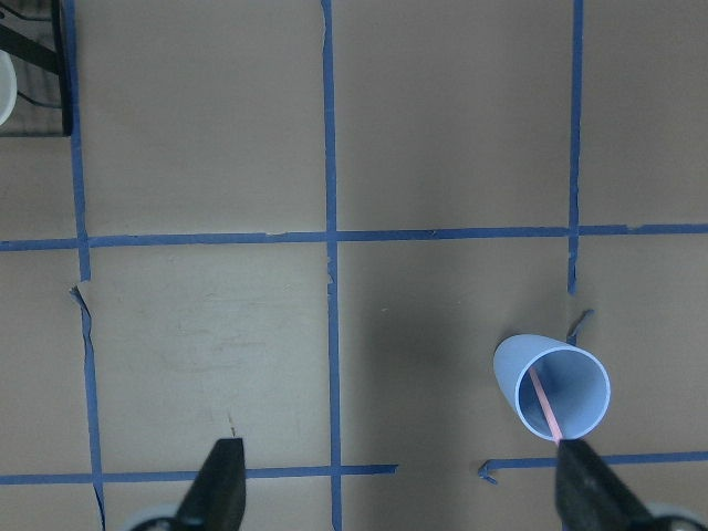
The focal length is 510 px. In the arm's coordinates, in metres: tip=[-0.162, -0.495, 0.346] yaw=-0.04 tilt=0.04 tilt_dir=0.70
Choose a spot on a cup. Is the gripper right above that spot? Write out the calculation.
Cup: pixel (552, 387)
Spot straight below the gripper: (359, 296)
Offset right in the picture ≈ 0.186 m
Offset up in the picture ≈ -0.087 m
Picture right, in the arm's axes = (cos(yaw), sin(yaw)) = (cos(-0.04), sin(-0.04)) = (0.999, -0.040)
Picture up, in the arm's axes = (-sin(yaw), cos(yaw)) = (0.040, 0.999)
Move = offset right × picture right + offset up × picture up = 0.186 × (0.999, -0.040) + (-0.087) × (0.040, 0.999) = (0.182, -0.094) m
Target = tip + move = (-0.162, -0.495) + (0.182, -0.094) = (0.020, -0.589) m
Length of the move = √(0.182² + (-0.094)²) = 0.205 m
Lined up (within 0.02 m)? 0.205 ≥ 0.02, so no
